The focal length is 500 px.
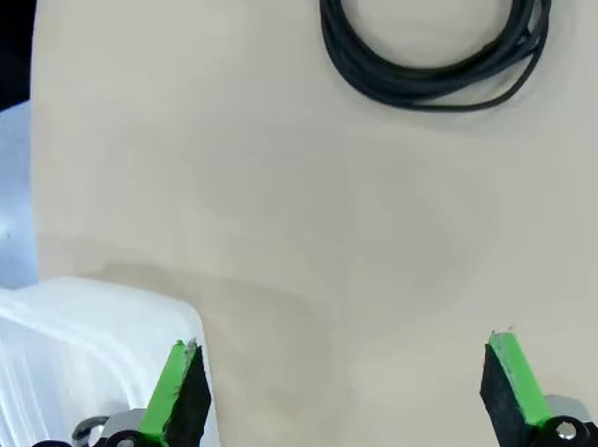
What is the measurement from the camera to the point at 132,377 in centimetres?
29.1

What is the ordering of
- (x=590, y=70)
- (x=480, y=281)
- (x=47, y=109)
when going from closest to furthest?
(x=590, y=70), (x=480, y=281), (x=47, y=109)

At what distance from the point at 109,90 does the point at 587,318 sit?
39.8 cm

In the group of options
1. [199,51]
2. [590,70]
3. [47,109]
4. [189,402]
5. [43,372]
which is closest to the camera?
[189,402]

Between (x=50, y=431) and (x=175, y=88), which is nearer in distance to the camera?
(x=175, y=88)

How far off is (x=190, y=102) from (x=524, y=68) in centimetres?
23.1

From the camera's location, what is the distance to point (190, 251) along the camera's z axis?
388 millimetres

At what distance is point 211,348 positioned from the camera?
16.02 inches

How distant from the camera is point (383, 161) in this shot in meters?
0.314

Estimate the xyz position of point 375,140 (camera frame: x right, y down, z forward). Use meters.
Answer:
(0.048, -0.053, 0.313)

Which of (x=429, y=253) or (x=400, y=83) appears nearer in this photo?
(x=400, y=83)

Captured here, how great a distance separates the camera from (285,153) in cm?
33.7

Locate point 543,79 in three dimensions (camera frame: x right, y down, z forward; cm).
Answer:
(14.5, -8.7, 26.5)

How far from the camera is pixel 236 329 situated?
1.285 ft

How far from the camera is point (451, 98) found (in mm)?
288

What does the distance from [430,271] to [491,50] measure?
14.8 cm

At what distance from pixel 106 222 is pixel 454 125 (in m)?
0.296

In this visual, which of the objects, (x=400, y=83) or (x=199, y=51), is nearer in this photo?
(x=400, y=83)

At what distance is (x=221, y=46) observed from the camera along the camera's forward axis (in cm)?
33.5

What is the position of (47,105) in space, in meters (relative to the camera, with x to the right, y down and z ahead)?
(-0.232, -0.107, 0.410)

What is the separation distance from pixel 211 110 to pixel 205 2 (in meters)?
0.080

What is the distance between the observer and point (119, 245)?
1.363ft

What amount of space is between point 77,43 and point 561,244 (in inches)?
15.96
